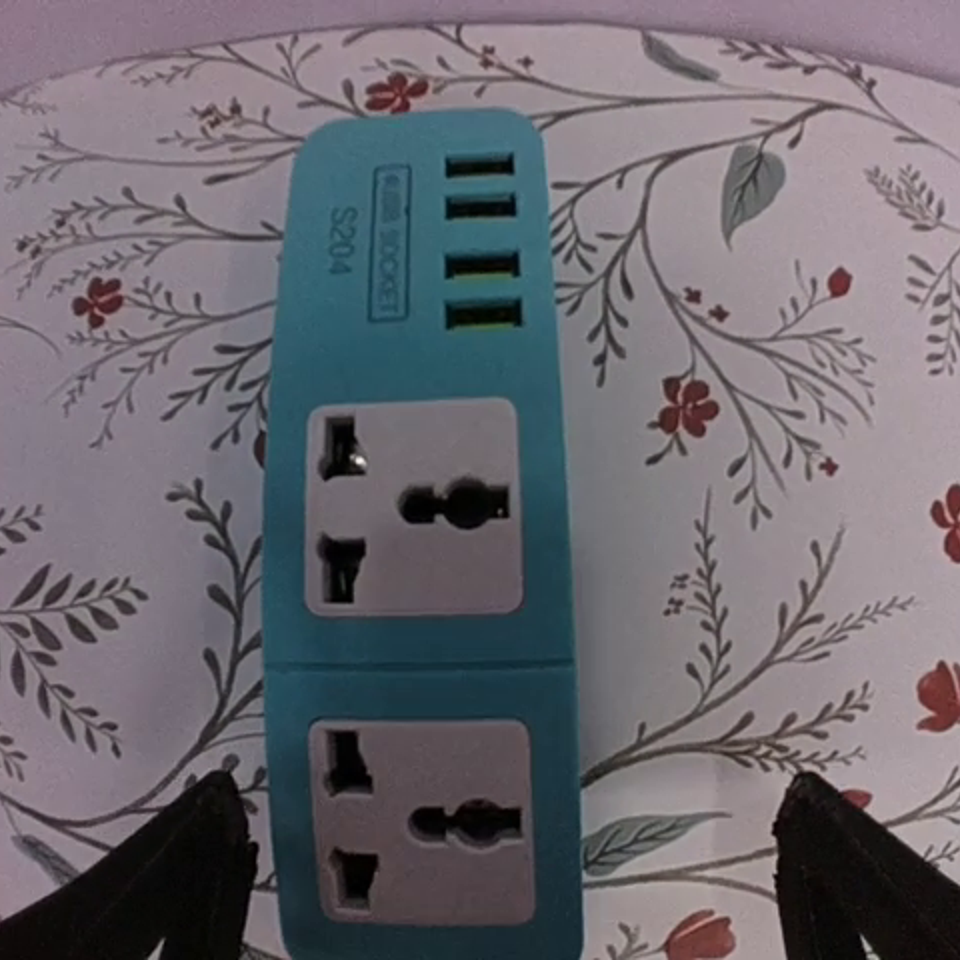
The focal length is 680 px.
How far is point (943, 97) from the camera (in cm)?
16.1
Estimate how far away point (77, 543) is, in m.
0.13
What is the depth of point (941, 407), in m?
0.14
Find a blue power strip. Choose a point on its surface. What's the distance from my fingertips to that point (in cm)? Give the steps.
Where the fingertips would meet: pixel (512, 822), depth ≈ 9.3 cm
Blue power strip: pixel (421, 591), depth ≈ 10.1 cm
Ahead = object depth - fingertip depth = 10.1 - 9.3 = 0.8 cm
Right of the fingertips ≈ -1.4 cm
Down from the fingertips ≈ -3.4 cm
Straight-line distance = sqrt(ahead^2 + right^2 + down^2) = sqrt(0.8^2 + (-1.4)^2 + (-3.4)^2) = 3.8 cm
